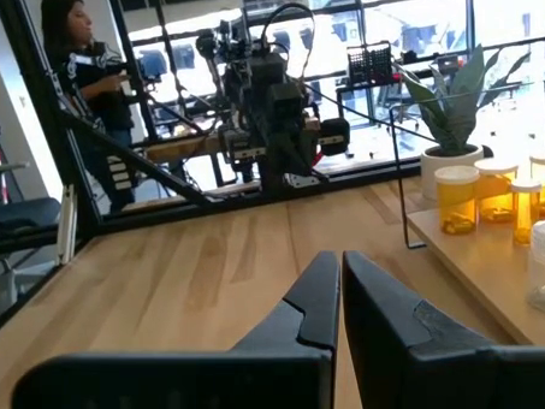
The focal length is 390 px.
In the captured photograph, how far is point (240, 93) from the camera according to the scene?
62.2 cm

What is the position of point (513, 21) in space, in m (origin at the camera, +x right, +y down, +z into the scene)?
(2.071, -1.583, 3.191)

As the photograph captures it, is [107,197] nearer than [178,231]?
No

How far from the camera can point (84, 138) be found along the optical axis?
78.4cm

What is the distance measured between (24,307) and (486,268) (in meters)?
0.57

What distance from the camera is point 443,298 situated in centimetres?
38.1

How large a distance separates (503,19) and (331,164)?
3393mm

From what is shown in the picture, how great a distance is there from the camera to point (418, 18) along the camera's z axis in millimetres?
3276

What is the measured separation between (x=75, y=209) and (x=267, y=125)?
0.41 m

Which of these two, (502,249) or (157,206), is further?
(157,206)

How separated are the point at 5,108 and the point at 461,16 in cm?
390.2

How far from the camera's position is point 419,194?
0.66 metres

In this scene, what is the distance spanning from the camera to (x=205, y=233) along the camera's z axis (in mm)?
685

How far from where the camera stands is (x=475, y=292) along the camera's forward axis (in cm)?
31.9

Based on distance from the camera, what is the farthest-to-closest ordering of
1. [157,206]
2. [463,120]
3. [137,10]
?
[137,10] → [157,206] → [463,120]

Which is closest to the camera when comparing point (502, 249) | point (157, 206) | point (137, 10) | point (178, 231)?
point (502, 249)

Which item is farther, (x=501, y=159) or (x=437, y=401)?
(x=501, y=159)

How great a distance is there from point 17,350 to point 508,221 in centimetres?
55.9

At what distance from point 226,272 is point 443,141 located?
1.283 feet

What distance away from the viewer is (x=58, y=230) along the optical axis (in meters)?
0.72

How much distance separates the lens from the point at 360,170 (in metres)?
0.79

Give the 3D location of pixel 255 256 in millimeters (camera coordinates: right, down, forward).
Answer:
(-22, 74, 558)

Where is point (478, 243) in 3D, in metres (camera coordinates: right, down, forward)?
(0.210, 0.040, 0.380)
